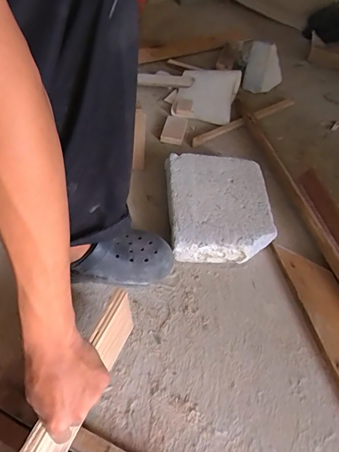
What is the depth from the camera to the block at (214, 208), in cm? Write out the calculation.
Opposite edges: (168, 209), (271, 209)
Real size across the view ≈ 22.0 cm
Apparent size = 271 − 168 = 103 px
Focal length ≈ 350 px
Distance = focal length × real size / apparent size = 350 × 22.0 / 103 = 74.8 cm
